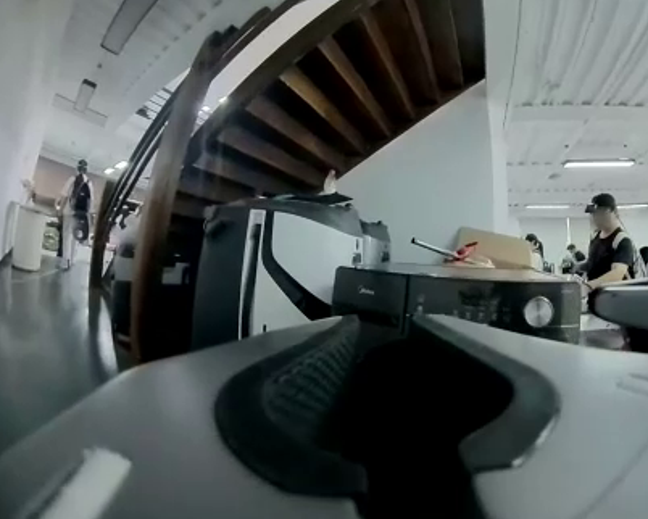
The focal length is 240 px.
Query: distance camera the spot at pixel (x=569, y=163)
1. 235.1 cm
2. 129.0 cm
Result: 1.
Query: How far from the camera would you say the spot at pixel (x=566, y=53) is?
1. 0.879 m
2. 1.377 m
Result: 1.
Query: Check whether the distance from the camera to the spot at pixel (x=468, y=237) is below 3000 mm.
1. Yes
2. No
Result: 1.
